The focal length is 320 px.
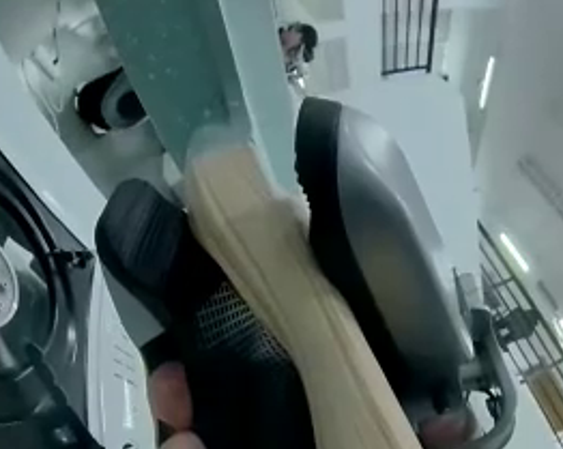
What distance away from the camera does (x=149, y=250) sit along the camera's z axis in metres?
0.12

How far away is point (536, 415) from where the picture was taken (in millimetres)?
2439

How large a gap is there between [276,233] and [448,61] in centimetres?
550.8

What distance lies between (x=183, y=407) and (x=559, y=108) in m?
5.63

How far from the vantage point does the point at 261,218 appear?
103 millimetres

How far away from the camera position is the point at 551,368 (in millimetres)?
2912

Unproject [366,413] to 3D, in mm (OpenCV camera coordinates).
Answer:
(17, 43, 66)

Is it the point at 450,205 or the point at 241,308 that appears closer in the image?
the point at 241,308

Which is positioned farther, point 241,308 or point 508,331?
point 508,331

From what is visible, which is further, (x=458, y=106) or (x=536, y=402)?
(x=458, y=106)

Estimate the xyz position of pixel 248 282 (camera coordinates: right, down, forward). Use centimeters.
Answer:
(-1.0, 1.6, 9.7)

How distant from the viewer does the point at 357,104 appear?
392.9cm

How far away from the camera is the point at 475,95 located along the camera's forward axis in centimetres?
485.6

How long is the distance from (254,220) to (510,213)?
6.52 metres

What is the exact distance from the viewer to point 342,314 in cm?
8.3

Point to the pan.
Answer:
(185, 13)

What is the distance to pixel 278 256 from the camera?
96 mm

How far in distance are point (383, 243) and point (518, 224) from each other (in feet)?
21.16
